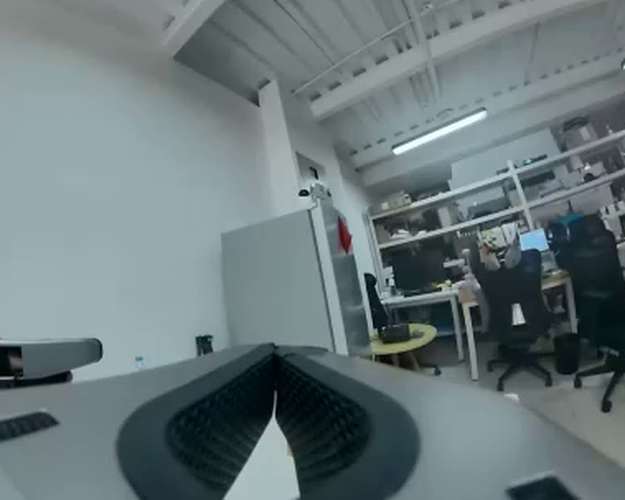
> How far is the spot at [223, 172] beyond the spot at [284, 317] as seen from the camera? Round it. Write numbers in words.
Forty centimetres.
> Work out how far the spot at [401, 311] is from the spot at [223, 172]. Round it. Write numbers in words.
Two hundred sixty-seven centimetres.
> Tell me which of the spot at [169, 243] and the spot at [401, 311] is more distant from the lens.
The spot at [401, 311].
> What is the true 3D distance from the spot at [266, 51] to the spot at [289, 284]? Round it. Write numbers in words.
One hundred eighty-two centimetres.
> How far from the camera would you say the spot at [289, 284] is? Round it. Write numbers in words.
One hundred four centimetres.
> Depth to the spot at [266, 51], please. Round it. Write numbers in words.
One hundred sixty centimetres.
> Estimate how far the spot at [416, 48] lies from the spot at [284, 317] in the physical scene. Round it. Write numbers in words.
Two hundred forty-two centimetres.
